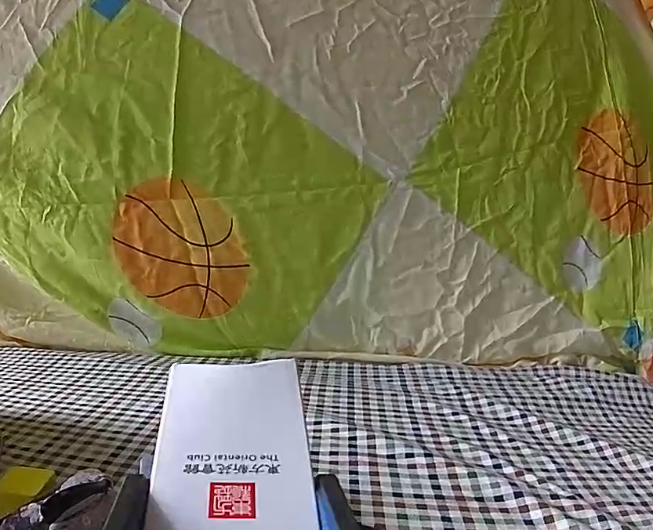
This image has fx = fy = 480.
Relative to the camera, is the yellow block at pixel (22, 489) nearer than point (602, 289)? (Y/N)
Y.
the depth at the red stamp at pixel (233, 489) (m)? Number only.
0.101
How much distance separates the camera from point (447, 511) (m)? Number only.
0.253
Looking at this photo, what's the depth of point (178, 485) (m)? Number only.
0.100
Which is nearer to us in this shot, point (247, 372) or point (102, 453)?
point (247, 372)
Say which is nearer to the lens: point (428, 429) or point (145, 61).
point (428, 429)
